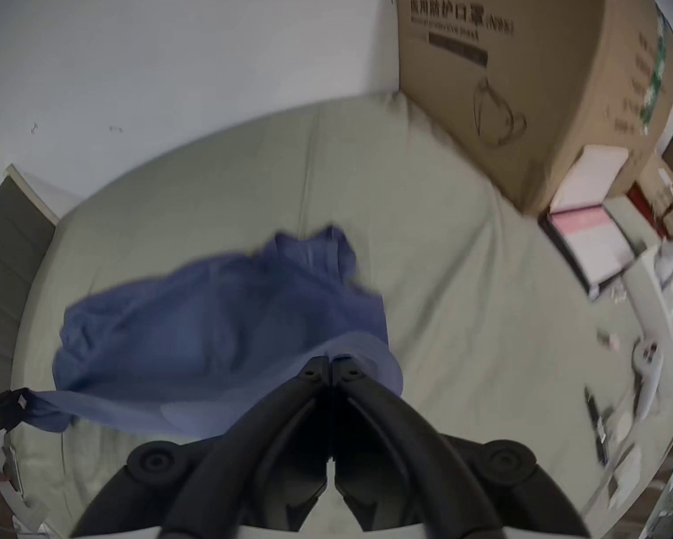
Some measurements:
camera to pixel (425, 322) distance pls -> Around 27.9 centimetres.
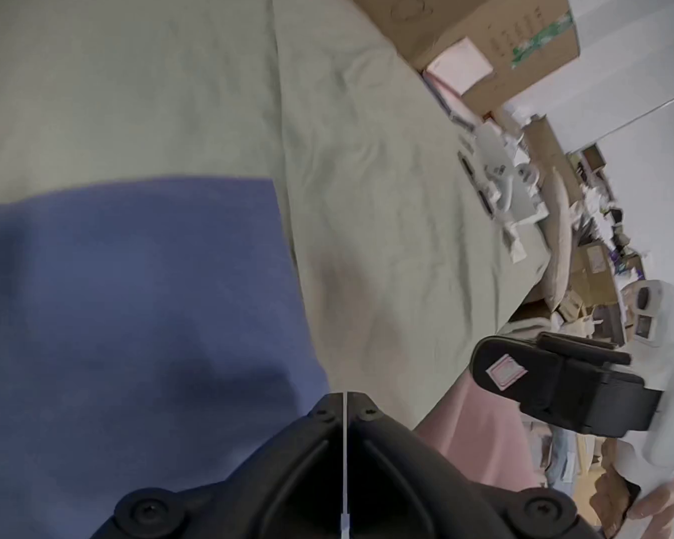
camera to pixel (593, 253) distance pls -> Around 105.2 centimetres.
